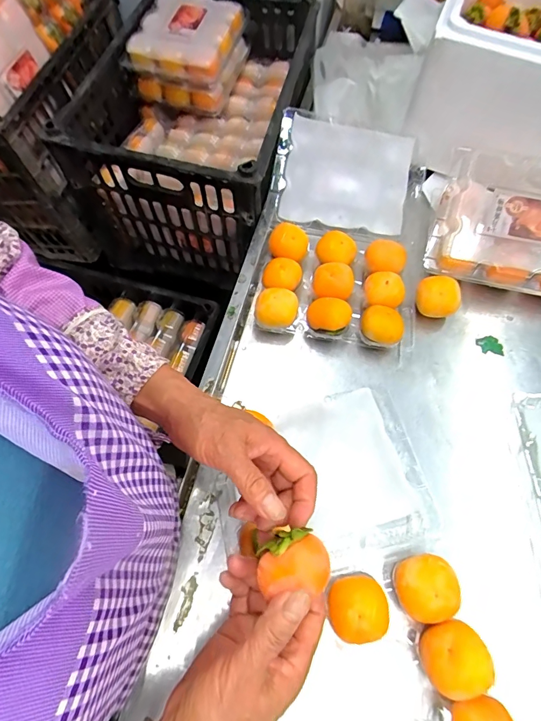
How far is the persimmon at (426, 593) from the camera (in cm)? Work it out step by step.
Edge pixels: (426, 553), (426, 625)
Physical size ~ 6.8 cm
Size in pixels = 625 - 553 = 72 px
Focal length ~ 390 px
Depth = focal length * physical size / size in pixels = 390 * 6.8 / 72 = 36.8 cm
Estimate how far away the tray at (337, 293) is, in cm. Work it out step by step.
Edge pixels: (262, 273), (405, 295)
Physical size ~ 19.7 cm
Size in pixels = sqrt((405 - 262)**2 + (295 - 273)**2) = 145 px
Depth = focal length * physical size / size in pixels = 390 * 19.7 / 145 = 53.0 cm
